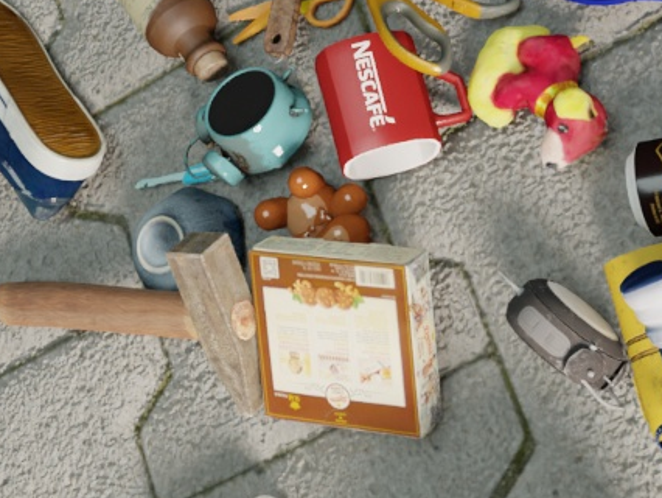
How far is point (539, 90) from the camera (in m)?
1.089
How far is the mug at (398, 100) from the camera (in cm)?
116.4
